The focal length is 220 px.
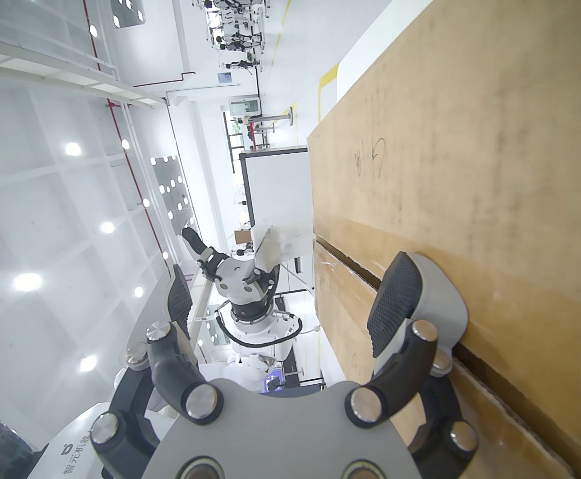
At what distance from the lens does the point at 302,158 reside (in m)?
0.916

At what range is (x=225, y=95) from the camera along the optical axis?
4888 millimetres

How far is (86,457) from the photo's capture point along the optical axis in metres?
0.298

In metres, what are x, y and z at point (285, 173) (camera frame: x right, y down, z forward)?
(-0.013, -0.284, 0.932)

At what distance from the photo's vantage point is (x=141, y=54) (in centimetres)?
433.7

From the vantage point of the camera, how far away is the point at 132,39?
13.733 ft

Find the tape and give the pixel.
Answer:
[277,245]

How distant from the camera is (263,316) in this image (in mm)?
347

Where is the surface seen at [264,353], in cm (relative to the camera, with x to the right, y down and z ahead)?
(-4.1, 19.0, 38.2)

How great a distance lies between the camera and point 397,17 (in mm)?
312

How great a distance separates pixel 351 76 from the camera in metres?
0.500

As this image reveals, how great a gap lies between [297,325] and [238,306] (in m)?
0.110
